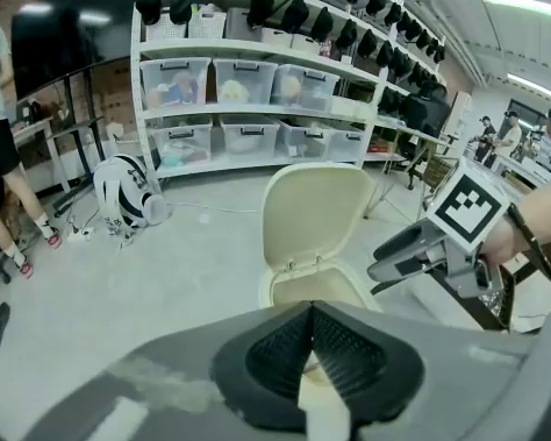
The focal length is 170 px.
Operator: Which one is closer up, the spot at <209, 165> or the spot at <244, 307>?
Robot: The spot at <244, 307>.
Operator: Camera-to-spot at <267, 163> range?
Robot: About 1.45 metres.
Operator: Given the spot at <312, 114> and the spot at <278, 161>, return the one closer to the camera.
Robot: The spot at <312, 114>.
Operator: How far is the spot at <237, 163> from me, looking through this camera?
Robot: About 1.38 metres.
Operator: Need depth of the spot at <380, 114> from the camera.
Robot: About 1.51 metres.
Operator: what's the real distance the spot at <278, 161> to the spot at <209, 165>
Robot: About 0.56 metres.
